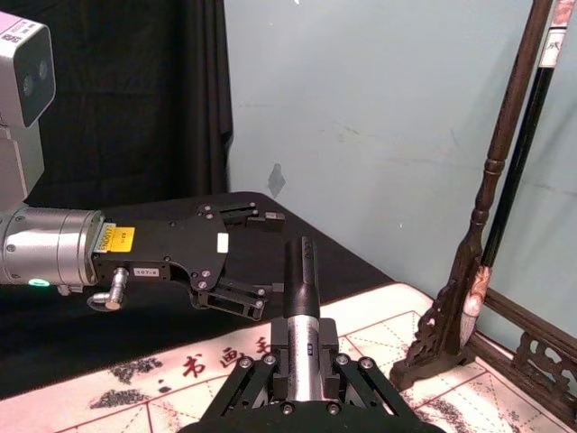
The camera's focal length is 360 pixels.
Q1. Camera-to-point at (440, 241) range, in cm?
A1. 42.3 centimetres

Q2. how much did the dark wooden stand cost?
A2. Can't tell from the photo.

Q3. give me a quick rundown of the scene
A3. A black gripper at the bottom holds an upright black and silver cylinder over a pale mat with red lines and Chinese characters. Another robot arm with an open black gripper comes in from the left. Behind are a black cloth, a pale blue-grey wall and a carved dark wooden stand on the right.

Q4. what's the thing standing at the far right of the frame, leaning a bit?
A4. It's a dark carved wooden stand, with what looks like a hanging scroll or brush-like item next to it.

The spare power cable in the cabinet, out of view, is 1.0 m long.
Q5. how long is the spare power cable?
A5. 1.0 m

